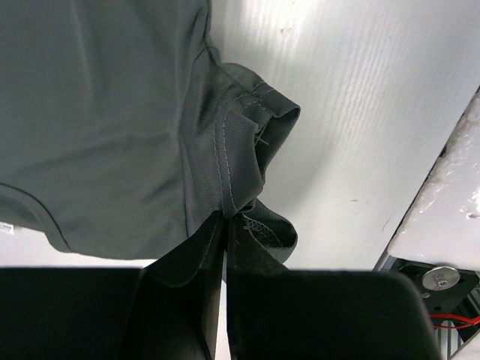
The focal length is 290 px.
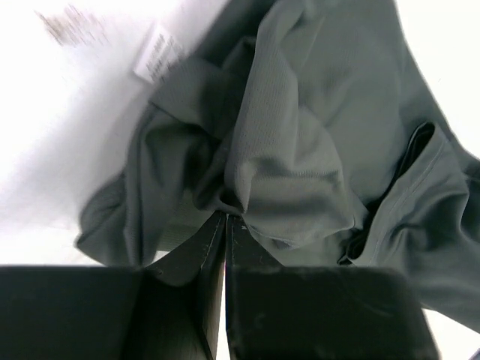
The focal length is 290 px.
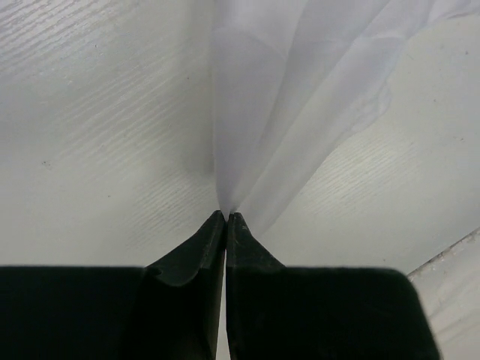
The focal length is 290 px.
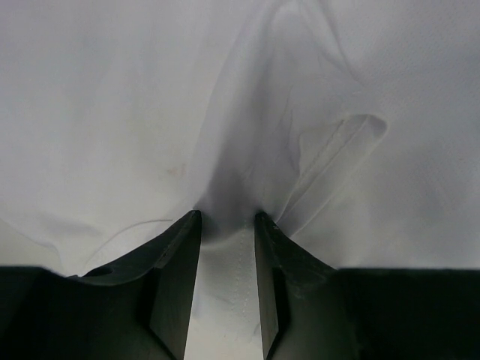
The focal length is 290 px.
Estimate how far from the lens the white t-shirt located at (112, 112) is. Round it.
15 centimetres
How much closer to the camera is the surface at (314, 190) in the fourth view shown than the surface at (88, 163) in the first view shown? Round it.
9 centimetres
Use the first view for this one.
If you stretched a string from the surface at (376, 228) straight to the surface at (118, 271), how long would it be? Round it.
24 centimetres
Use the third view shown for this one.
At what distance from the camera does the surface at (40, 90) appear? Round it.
16 centimetres
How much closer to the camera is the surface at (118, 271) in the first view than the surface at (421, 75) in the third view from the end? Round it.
18 centimetres
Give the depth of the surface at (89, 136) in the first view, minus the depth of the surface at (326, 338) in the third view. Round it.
18 centimetres
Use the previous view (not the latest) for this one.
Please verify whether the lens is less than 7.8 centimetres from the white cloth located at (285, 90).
No
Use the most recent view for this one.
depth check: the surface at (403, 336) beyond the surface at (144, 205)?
No
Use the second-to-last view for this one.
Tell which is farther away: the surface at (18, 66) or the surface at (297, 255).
The surface at (297, 255)
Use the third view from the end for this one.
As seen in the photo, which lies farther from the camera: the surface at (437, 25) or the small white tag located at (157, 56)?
The surface at (437, 25)
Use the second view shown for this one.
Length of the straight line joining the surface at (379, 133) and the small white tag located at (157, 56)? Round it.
16 centimetres
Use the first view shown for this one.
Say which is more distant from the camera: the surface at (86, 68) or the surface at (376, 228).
The surface at (376, 228)
